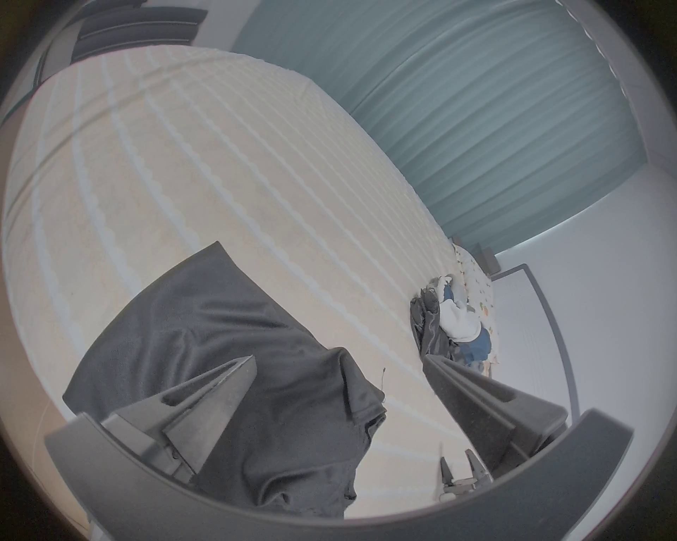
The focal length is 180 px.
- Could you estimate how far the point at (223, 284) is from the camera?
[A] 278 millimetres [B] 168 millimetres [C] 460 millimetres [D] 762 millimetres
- B
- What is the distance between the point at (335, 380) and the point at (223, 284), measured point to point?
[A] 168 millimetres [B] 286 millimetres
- A
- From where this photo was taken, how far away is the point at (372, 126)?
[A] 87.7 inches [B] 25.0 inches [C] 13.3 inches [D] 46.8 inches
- D
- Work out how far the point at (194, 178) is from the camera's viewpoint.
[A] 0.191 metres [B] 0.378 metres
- A
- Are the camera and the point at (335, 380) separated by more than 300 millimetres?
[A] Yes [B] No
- B
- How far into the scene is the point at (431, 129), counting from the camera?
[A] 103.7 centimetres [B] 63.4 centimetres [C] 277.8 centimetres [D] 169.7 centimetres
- A
